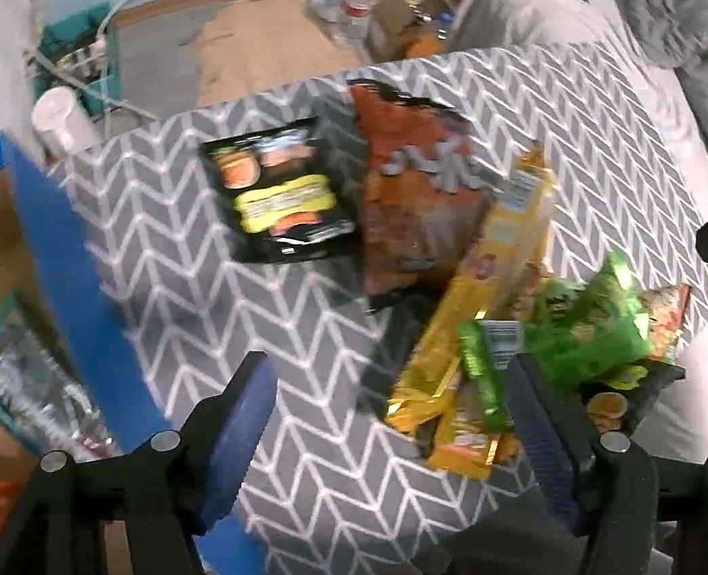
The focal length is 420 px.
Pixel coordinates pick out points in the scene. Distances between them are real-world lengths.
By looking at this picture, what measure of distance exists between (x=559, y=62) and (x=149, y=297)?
1.550 feet

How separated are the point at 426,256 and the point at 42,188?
24.8cm

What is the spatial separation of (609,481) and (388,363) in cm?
22.8

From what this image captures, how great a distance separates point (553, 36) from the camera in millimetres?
722

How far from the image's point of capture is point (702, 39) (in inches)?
27.17

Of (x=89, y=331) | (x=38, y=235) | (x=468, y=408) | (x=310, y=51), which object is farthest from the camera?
(x=310, y=51)

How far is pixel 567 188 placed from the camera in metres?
0.35

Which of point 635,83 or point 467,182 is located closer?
point 467,182

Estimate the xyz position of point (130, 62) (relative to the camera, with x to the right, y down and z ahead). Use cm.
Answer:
(-69.0, -64.8, 98.2)

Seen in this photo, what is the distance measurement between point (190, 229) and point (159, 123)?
0.10 metres

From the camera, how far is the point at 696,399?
0.68 meters

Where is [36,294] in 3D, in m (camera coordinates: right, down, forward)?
(-0.234, 0.012, 0.240)

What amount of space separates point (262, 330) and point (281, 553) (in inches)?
6.37

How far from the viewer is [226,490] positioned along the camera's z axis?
7.8 cm

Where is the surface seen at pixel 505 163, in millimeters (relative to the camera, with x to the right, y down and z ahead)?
(134, -109, 338)

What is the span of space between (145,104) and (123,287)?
968mm

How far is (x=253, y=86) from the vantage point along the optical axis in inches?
41.13

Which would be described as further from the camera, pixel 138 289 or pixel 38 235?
pixel 138 289

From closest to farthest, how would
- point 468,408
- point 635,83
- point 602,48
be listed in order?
point 468,408
point 602,48
point 635,83

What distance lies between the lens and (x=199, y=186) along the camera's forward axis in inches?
11.21

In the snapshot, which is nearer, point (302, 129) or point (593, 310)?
point (593, 310)

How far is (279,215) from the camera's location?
0.27 m

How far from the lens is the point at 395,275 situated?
0.26 metres
